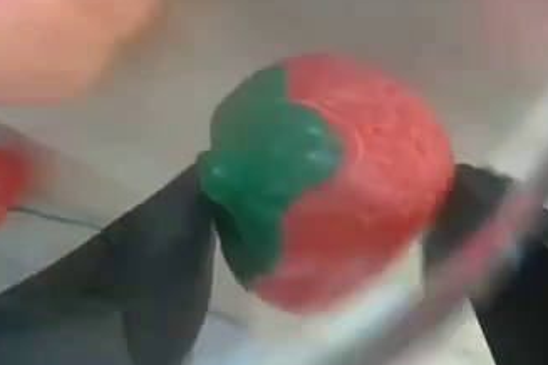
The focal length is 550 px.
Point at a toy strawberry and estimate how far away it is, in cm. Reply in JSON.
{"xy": [327, 205], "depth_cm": 7.8}
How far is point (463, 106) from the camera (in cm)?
12.8
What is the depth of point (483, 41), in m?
0.12
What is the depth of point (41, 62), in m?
0.10
